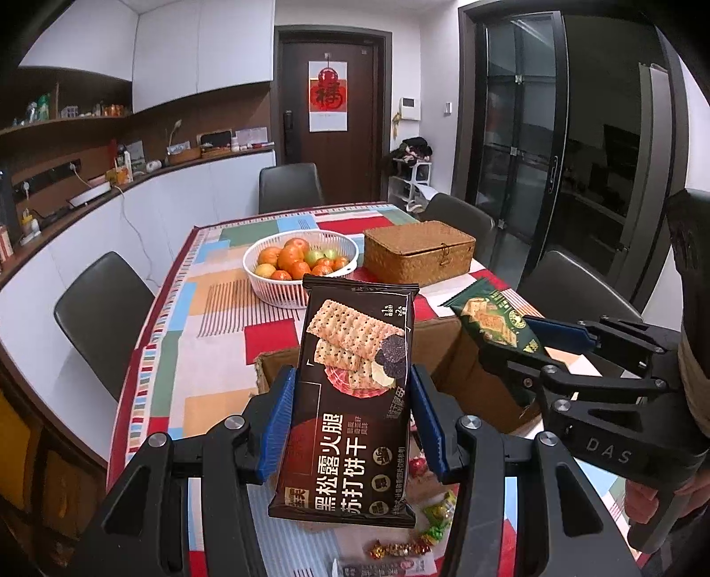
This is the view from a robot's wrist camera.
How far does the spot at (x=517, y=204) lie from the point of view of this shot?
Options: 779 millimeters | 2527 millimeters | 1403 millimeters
1403 millimeters

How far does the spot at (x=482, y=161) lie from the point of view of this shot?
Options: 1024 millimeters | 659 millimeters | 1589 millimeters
1589 millimeters

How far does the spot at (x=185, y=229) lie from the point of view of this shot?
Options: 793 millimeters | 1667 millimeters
1667 millimeters

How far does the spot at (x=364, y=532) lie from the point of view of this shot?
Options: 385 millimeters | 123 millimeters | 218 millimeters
218 millimeters

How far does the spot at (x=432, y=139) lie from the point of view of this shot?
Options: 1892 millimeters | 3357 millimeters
1892 millimeters

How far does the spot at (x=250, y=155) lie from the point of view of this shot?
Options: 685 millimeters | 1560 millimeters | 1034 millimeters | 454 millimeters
1560 millimeters

